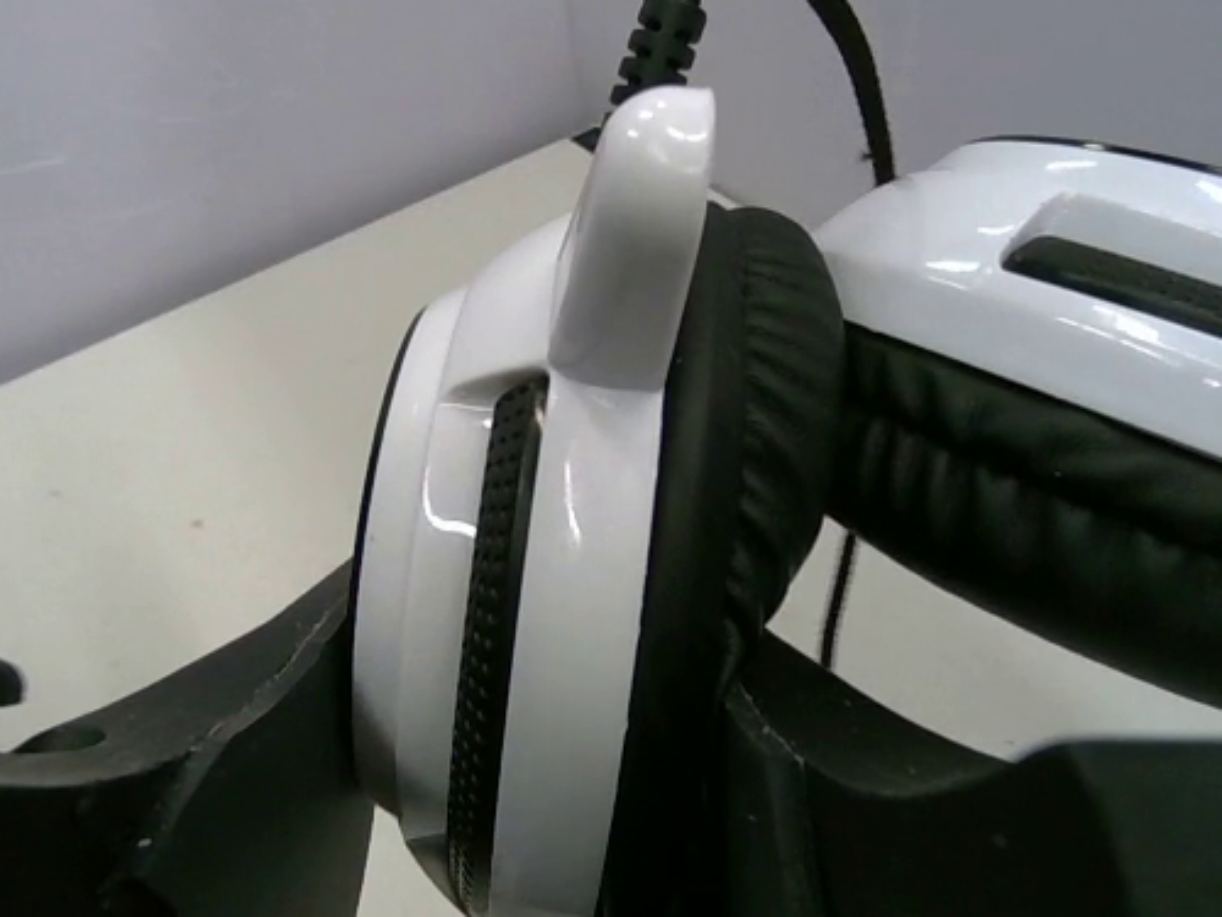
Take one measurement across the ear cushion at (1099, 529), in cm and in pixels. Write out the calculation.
True span ≈ 2.4 cm
Edges: (1056, 642), (1138, 430)
Apparent span = √((1138 - 1056)² + (642 - 430)²) = 227 px
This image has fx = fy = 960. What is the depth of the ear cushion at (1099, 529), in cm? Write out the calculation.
Distance = focal length × true span / apparent span = 960 × 2.4 / 227 = 10.1 cm
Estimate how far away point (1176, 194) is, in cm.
10.5
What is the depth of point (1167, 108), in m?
0.470
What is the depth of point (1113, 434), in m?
0.095
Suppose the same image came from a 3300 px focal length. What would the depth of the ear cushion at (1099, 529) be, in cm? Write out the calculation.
Distance = focal length × true span / apparent span = 3300 × 2.4 / 227 = 34.9 cm
